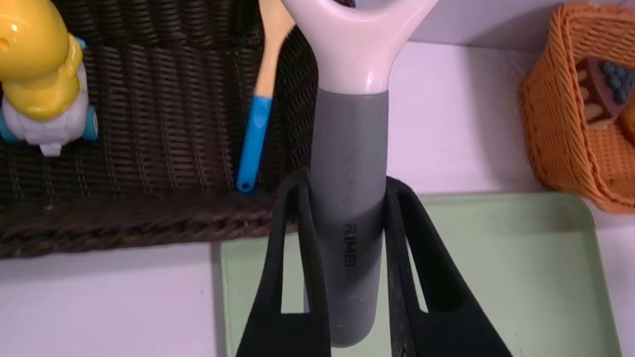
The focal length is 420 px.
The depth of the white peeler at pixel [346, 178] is 8.7 centimeters.
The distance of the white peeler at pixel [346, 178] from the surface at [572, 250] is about 44.1 centimeters.
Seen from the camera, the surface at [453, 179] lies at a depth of 41.6 centimeters.
